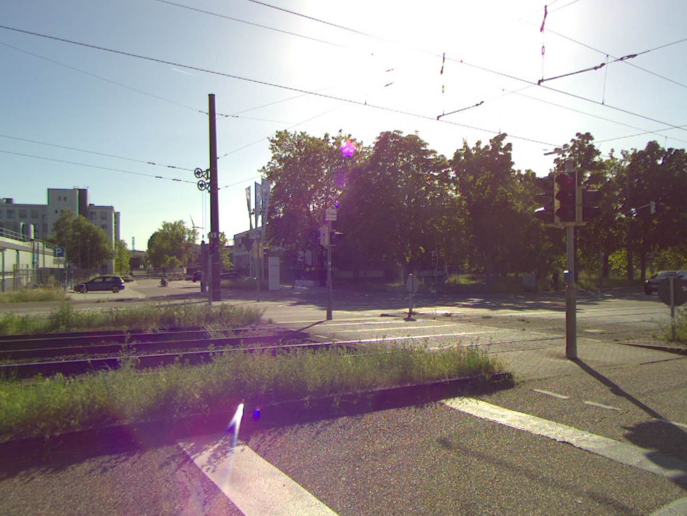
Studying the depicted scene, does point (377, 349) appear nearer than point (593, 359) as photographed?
Yes

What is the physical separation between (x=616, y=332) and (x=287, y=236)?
150 ft

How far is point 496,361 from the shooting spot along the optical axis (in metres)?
7.31

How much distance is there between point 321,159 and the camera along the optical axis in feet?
187

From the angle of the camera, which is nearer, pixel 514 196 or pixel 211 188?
pixel 211 188

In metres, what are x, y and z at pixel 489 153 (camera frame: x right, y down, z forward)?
(11.51, -7.95, 41.60)

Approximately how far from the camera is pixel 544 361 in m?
8.38

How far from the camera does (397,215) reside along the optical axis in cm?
3933

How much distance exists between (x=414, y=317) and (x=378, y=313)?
154 centimetres

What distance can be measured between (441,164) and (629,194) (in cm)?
2604

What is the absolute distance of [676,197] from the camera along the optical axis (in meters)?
53.2

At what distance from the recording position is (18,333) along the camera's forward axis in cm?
1023

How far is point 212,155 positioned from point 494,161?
2185 cm

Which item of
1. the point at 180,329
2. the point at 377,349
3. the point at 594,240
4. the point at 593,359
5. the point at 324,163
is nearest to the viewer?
the point at 377,349

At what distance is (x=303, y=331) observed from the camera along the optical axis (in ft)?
37.7

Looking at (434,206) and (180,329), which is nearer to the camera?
(180,329)

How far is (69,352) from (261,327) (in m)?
4.63

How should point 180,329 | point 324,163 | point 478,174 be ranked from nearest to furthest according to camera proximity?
point 180,329, point 478,174, point 324,163

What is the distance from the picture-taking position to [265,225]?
57.1 metres

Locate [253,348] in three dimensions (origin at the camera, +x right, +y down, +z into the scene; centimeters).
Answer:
(-164, 157, 917)

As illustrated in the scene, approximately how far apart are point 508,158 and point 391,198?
10359 mm

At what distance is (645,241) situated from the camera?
56.1 m

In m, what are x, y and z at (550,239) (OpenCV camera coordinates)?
(18.18, -1.56, 46.79)
